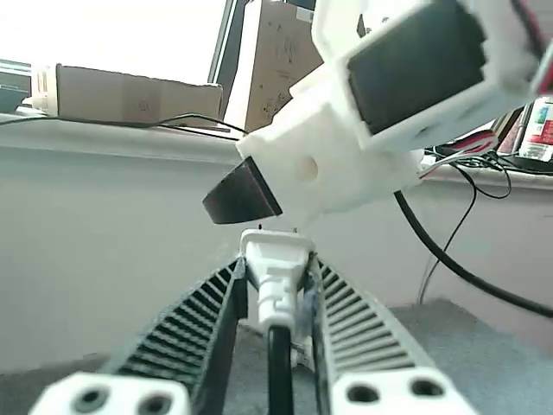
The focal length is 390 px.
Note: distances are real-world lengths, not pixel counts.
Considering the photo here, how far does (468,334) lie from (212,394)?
73.8cm

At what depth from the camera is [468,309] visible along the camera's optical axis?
80.3 cm

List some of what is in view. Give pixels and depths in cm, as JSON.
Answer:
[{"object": "white plug", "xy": [275, 278], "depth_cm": 12.7}]

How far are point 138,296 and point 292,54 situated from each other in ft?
1.20

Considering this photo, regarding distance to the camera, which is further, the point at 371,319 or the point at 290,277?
the point at 290,277

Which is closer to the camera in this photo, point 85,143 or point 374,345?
point 374,345

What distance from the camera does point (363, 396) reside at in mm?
75

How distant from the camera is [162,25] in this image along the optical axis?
689 millimetres

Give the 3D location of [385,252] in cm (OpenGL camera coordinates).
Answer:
(18.4, -7.4, -65.7)

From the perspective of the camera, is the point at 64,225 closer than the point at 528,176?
Yes

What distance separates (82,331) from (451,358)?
532 mm

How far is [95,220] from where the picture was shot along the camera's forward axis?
422 millimetres

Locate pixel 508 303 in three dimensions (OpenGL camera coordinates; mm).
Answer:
(514, -211, -868)

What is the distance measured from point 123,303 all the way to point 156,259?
6.3 centimetres

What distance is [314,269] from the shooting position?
0.410 feet

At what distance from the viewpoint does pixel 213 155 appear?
1.430ft

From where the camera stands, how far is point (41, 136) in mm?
360

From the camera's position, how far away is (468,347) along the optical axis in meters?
0.66
